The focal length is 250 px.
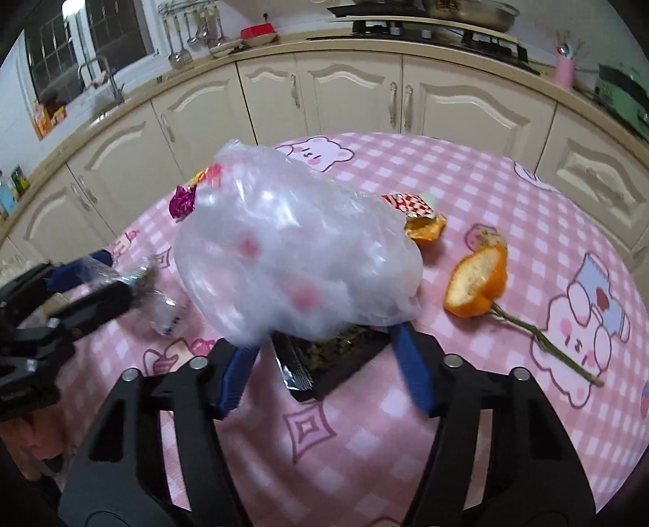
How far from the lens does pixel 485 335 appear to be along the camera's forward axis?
108 millimetres

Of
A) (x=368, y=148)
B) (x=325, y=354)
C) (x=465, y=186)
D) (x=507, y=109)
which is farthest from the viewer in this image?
(x=507, y=109)

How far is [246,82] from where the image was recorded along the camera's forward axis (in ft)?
3.000

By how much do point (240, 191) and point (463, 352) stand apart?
125 mm

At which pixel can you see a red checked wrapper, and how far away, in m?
(405, 203), 0.155 m

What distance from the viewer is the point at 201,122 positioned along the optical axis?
91.2 centimetres

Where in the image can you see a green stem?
[543,337]

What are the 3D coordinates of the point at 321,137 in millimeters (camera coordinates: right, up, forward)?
(-5, 124, 257)

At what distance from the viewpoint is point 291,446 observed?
0.086m

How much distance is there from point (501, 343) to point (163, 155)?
1175 millimetres

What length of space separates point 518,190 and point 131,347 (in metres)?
0.333

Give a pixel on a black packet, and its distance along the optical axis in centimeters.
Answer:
(336, 357), 10.3 centimeters

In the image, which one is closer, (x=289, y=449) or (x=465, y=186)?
(x=289, y=449)

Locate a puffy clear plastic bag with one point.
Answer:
(296,260)

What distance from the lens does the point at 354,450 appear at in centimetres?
8.3

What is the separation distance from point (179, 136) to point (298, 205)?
1.105 metres

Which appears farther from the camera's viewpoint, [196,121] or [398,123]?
[196,121]

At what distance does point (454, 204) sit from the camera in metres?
0.171

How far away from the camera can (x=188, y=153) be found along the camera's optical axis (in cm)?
94.4

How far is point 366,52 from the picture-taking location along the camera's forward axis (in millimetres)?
532

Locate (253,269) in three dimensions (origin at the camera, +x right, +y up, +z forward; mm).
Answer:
(-25, -7, 85)
